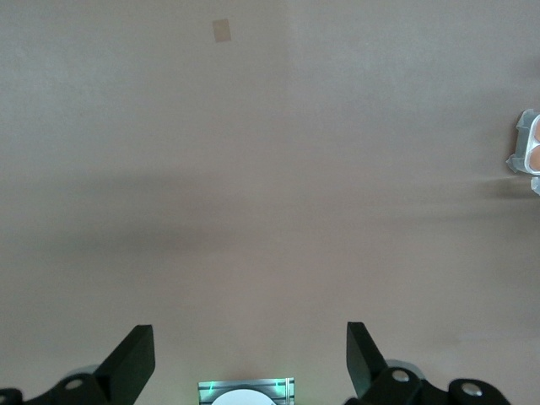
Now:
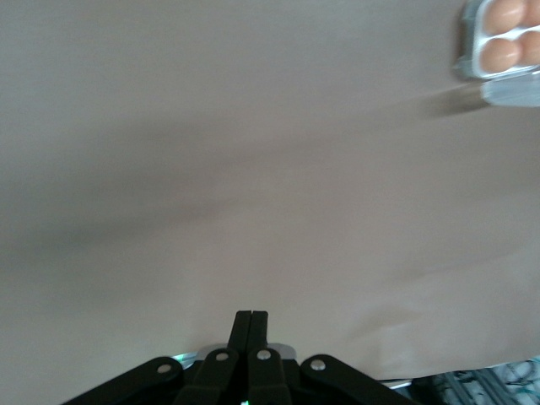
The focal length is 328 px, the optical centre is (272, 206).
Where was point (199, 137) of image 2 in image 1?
[291, 183]
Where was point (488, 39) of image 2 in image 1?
[536, 144]
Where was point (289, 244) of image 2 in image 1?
[344, 289]
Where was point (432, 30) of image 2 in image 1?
[491, 131]
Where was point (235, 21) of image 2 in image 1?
[341, 100]
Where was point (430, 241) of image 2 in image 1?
[469, 310]
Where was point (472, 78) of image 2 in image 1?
[522, 172]
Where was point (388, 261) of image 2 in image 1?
[428, 322]
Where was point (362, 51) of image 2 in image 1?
[434, 137]
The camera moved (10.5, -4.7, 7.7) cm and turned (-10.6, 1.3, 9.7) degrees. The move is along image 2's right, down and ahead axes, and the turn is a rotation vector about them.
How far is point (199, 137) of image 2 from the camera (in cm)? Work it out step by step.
In image 1: (291, 183)
Lens distortion: small
Corrected for the turn = (291, 183) rotated by (10.6, -1.3, -9.7) degrees = (275, 118)
Parallax in x = 275 − 199 = 76 px
Pixels from centre = 275 − 272 = 3 px
Depth = (focal length × move right − pixels from centre × move ahead) ÷ parallax = (328 × 10.5 − 3 × 7.7) ÷ 76 = (3444 − 23.1) ÷ 76 = 3420.9 ÷ 76 = 45.0 cm
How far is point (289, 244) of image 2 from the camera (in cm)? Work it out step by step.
In image 1: (344, 289)
Lens distortion: small
Corrected for the turn = (344, 289) rotated by (10.6, -1.3, -9.7) degrees = (342, 215)
Parallax in x = 342 − 289 = 53 px
Pixels from centre = 342 − 272 = 70 px
Depth = (focal length × move right − pixels from centre × move ahead) ÷ parallax = (328 × 10.5 − 70 × 7.7) ÷ 53 = (3444 − 539) ÷ 53 = 2905 ÷ 53 = 54.8 cm
